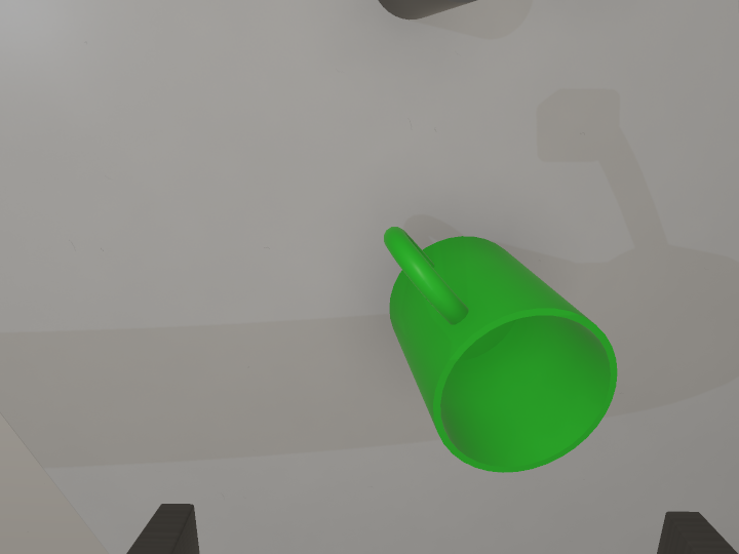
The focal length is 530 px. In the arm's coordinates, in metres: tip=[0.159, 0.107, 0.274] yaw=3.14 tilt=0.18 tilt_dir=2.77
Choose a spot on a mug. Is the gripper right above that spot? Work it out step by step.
Mug: at (507, 371)
Going straight down, the gripper lands at: (333, 236)
Gap right in the picture ~ 0.089 m
Gap up in the picture ~ -0.071 m
Picture right, in the arm's axes = (cos(yaw), sin(yaw)) = (cos(3.14), sin(3.14)) = (-1.000, 0.002)
Picture up, in the arm's axes = (-sin(yaw), cos(yaw)) = (-0.002, -1.000)
Move = gap right * picture right + gap up * picture up = 0.089 * (-1.000, 0.002) + (-0.071) * (-0.002, -1.000) = (-0.089, 0.071) m
Target = tip + move = (0.159, 0.107) + (-0.089, 0.071) = (0.070, 0.178) m
Length of the move = sqrt((-0.089)**2 + 0.071**2) = 0.114 m
Lined up (within 0.02 m)? 0.114 >= 0.02, so no
